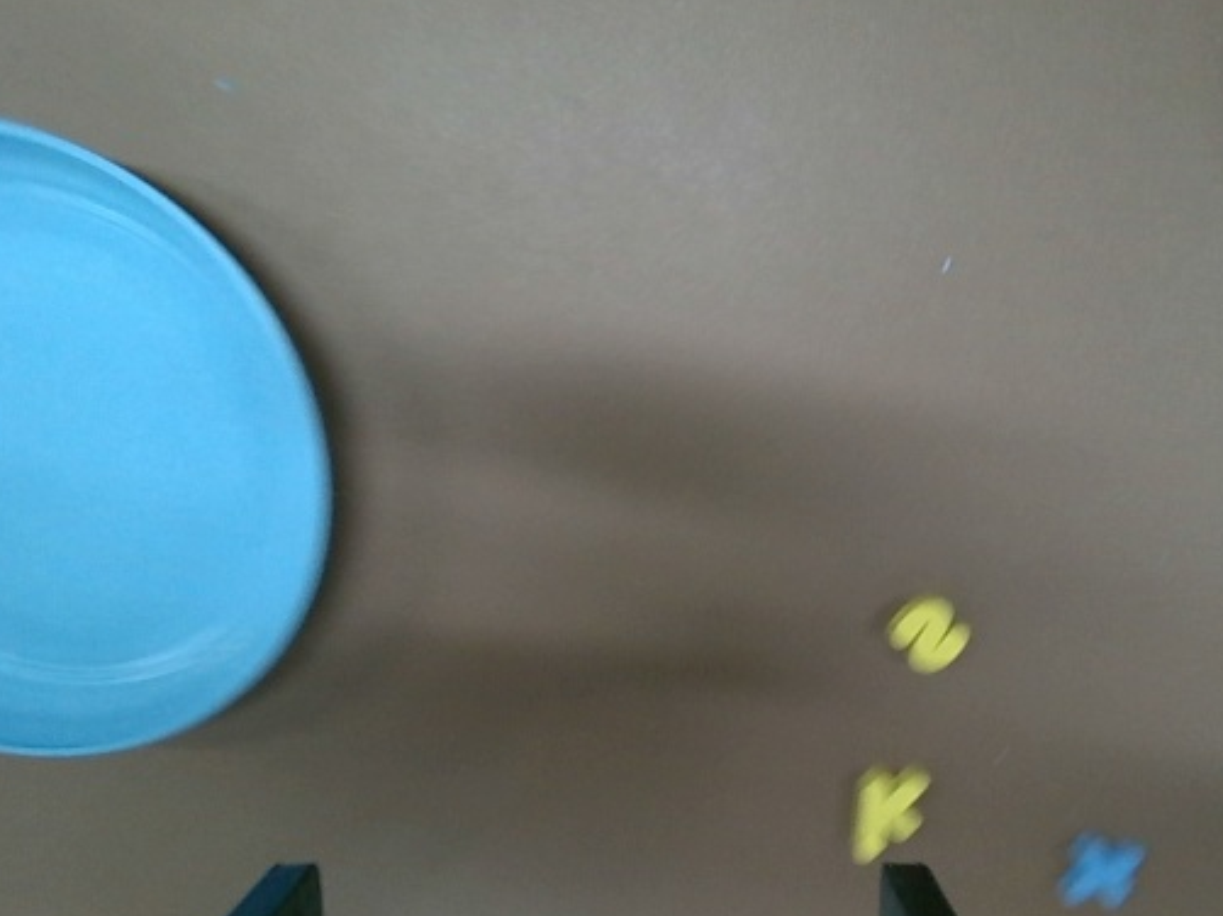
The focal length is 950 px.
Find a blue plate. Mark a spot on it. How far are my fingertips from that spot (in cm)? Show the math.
Where the fingertips would meet: pixel (603, 884), depth ≈ 16.4 cm
Blue plate: pixel (105, 468), depth ≈ 30.6 cm
Ahead = object depth − fingertip depth = 30.6 − 16.4 = 14.2 cm
Right of the fingertips ≈ -17.2 cm
Down from the fingertips ≈ -8.1 cm
Straight-line distance = √(ahead² + right² + down²) = √(14.2² + (-17.2)² + (-8.1)²) = 23.7 cm
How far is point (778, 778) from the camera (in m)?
0.355
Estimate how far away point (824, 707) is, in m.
0.348
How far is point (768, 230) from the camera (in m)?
0.302
